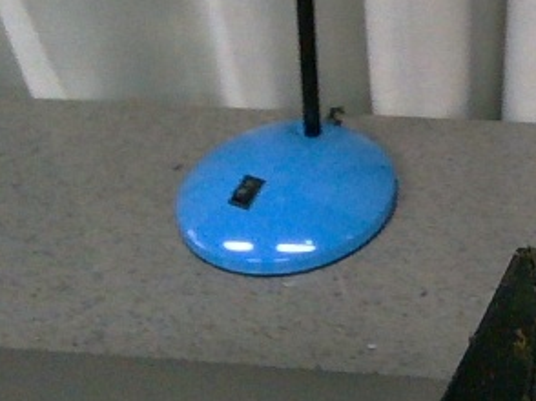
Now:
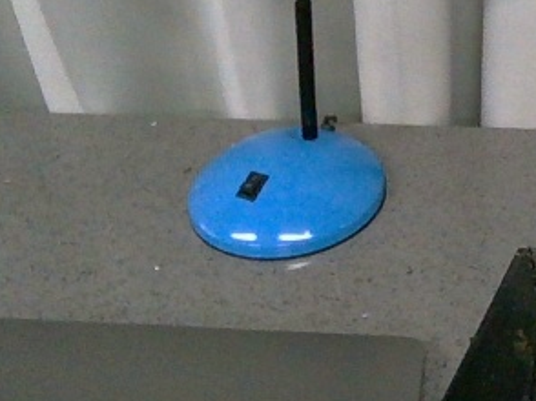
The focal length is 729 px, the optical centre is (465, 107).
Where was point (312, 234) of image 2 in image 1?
[314, 246]
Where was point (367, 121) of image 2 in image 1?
[377, 112]
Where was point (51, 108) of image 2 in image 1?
[31, 92]
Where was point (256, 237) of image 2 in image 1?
[250, 249]
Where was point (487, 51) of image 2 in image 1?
[511, 38]
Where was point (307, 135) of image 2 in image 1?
[309, 132]
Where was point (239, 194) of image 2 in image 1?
[232, 200]
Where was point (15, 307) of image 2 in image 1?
out of view
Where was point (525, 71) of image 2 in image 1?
out of view
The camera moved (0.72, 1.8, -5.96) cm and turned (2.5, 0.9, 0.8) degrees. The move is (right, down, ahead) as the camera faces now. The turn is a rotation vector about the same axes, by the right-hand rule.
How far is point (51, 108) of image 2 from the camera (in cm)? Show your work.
Match in image 1: (31, 92)
Lens distortion: too large to triangulate
Depth ≈ 63.3 cm
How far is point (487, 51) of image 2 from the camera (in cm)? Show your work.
Match in image 1: (511, 38)
Lens distortion: small
Corrected for the turn = (511, 38) rotated by (-2.5, -0.9, -0.8) degrees = (499, 69)
Shift in y = 69 - 51 = 18 px
Pixels from centre = 69 - 107 = -38 px
Depth = (focal length · move down - pixels from centre · move ahead) / shift = (729 · 1.8 - (-38) · (-5.96)) / 18 = (1312.2 - 226.48) / 18 = 1085.72 / 18 = 60.3 cm
